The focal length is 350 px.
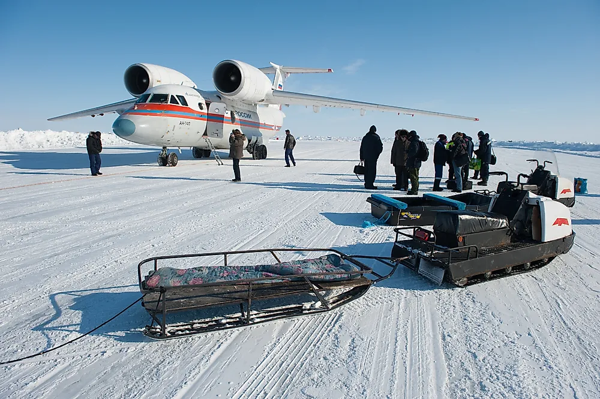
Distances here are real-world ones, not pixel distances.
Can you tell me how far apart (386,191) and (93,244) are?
728 cm

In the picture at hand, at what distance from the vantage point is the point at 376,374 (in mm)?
2395

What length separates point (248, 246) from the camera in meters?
4.91

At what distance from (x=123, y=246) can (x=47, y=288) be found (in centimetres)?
133

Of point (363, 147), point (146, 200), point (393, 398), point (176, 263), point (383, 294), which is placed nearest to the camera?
point (393, 398)

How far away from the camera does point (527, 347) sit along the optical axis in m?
2.71

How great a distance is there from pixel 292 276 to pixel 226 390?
1.10m

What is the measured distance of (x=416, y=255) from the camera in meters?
3.89

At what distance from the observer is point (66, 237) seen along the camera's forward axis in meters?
5.20

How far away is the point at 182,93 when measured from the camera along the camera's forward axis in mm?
14711

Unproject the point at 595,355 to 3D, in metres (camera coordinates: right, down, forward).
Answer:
(2.24, 1.18, 2.62)

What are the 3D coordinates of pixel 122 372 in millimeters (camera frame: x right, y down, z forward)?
(-1212, 1177, 2355)

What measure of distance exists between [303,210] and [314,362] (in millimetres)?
4751

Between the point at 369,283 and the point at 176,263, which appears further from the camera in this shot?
the point at 176,263

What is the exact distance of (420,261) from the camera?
387 cm

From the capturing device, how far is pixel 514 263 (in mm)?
3877

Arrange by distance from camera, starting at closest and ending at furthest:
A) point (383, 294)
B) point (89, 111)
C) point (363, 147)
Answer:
point (383, 294), point (363, 147), point (89, 111)

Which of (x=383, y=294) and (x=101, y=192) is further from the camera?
(x=101, y=192)

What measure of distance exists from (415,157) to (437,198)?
7.01ft

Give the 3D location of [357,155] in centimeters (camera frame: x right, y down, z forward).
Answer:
(459, -352, 2742)

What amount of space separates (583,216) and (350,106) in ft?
44.4

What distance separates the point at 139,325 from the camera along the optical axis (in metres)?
2.91

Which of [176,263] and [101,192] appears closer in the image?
[176,263]
